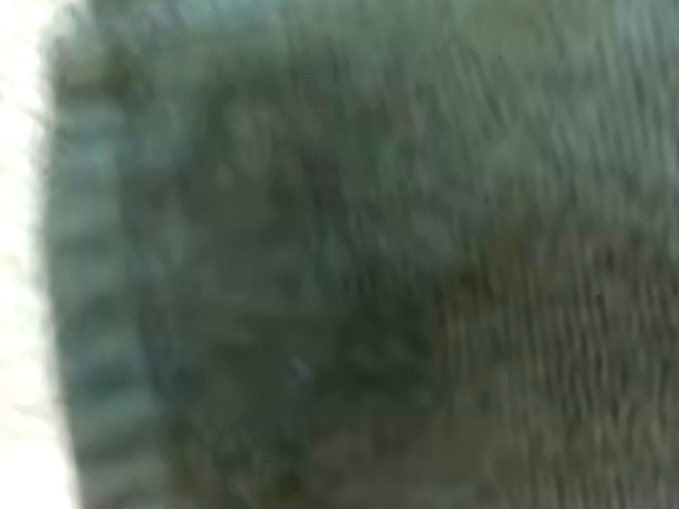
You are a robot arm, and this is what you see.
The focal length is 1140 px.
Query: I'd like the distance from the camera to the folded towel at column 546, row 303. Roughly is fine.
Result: Close to 14 cm.
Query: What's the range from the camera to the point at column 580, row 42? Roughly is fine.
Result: That's 13 cm.
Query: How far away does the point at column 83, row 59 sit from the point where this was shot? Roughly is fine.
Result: About 14 cm from the camera.
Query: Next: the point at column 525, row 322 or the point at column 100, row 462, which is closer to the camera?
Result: The point at column 525, row 322 is in front.
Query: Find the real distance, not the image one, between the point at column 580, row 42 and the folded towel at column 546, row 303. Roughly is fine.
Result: They're about 3 cm apart.
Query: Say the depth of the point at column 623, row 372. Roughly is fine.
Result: I'd estimate 14 cm.
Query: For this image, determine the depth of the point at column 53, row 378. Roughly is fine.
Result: 15 cm or so.
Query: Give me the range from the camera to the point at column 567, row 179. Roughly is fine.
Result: Roughly 13 cm.
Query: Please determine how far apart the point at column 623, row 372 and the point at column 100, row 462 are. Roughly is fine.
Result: That's roughly 11 cm.
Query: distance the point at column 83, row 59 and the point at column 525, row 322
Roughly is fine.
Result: Around 6 cm, point to point.
